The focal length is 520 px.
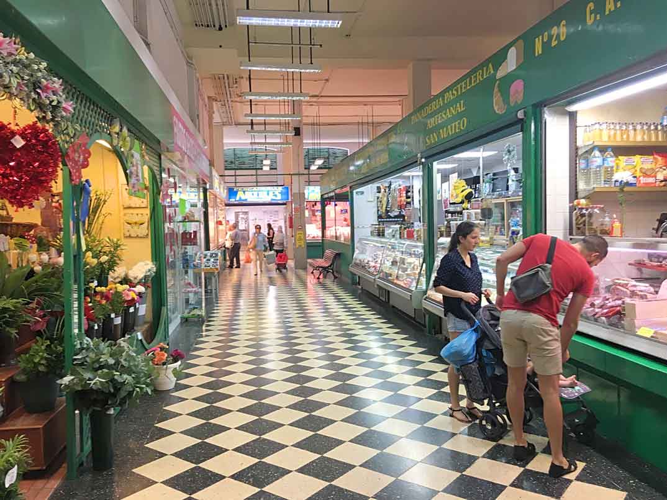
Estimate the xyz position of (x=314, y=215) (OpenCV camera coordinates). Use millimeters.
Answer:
(-828, -1520, 22703)

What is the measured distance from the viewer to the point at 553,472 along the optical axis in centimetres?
306

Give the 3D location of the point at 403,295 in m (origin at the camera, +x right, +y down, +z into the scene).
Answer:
(1.01, 0.65, 7.42)

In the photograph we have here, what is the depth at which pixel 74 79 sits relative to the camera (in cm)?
329

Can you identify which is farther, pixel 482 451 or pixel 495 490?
pixel 482 451

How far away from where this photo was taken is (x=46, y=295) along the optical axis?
3785 mm

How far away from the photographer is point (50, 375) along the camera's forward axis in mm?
3354

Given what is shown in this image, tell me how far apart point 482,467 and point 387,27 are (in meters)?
9.12

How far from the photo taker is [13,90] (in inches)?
80.1

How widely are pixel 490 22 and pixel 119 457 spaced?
989 centimetres

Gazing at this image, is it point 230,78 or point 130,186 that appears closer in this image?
point 130,186

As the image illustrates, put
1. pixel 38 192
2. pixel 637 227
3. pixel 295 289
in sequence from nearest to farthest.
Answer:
pixel 38 192 < pixel 637 227 < pixel 295 289

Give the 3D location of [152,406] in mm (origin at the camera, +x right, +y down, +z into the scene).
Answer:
(-1558, 1347, 4469)

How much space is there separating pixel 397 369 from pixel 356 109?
14.5 m

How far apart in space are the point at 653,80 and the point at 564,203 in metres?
1.17

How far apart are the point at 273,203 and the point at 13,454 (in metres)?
22.5

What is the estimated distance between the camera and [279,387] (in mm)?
4945

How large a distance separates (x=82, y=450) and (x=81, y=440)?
0.23 feet

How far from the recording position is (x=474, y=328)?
12.4ft

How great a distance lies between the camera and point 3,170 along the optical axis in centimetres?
246

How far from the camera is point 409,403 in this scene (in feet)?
14.4

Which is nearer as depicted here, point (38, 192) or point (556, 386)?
point (38, 192)

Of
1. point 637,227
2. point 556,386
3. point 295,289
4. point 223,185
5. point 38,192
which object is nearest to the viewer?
point 38,192
